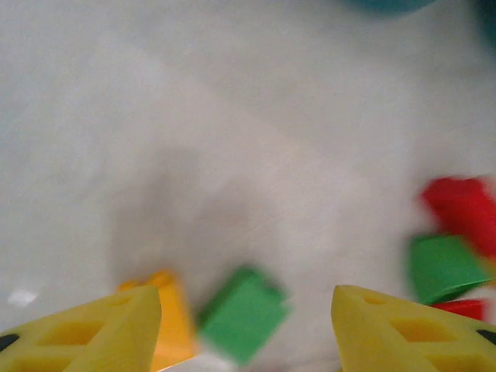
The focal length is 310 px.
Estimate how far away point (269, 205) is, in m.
0.167
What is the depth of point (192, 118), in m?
0.154
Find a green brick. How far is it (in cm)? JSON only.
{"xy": [244, 312], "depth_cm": 15.0}
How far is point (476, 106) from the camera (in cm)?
19.5
